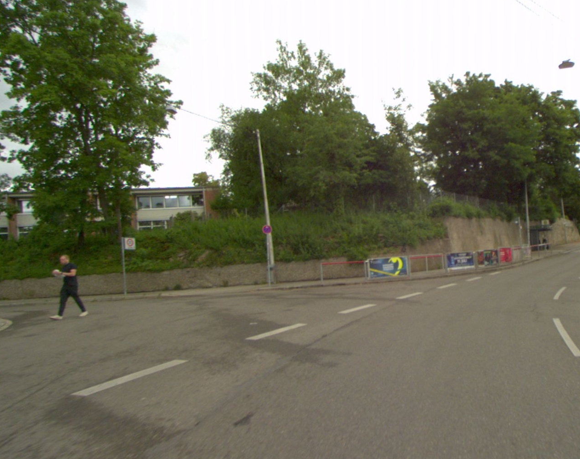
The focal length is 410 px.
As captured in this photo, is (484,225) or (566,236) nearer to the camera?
(484,225)

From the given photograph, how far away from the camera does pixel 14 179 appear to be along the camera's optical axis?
35.0 m

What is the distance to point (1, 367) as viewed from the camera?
26.6ft

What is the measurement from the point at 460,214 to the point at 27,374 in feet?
84.1

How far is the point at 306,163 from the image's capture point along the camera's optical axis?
28883 mm

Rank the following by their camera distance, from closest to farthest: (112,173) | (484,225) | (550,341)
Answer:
(550,341) → (112,173) → (484,225)

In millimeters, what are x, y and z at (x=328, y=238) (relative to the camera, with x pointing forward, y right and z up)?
(24715, 2503, -519)

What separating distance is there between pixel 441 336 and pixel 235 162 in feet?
80.6

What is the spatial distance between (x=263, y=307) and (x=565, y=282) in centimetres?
1234

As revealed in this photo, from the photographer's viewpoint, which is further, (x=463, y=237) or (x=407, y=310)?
(x=463, y=237)

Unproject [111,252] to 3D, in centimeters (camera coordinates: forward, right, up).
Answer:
(2833, -1012, -150)

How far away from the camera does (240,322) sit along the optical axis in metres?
10.5

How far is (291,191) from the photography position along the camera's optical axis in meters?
29.4

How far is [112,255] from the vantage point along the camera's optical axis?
92.6ft

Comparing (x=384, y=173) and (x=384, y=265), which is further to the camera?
(x=384, y=173)

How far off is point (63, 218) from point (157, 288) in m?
6.74

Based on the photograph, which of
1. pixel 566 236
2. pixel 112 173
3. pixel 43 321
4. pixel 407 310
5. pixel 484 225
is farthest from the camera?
pixel 566 236

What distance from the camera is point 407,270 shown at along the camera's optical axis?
19.0 metres

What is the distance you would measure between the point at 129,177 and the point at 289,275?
34.9ft

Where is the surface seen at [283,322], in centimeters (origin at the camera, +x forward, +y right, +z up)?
(1001, -6, -222)

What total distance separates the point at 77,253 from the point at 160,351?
2340 cm

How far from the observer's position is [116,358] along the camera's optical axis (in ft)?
25.9

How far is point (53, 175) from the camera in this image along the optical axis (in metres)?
27.3
